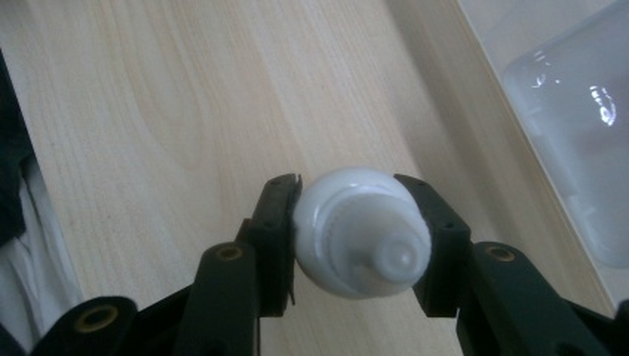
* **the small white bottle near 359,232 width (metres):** 0.031
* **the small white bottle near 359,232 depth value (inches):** 2.7
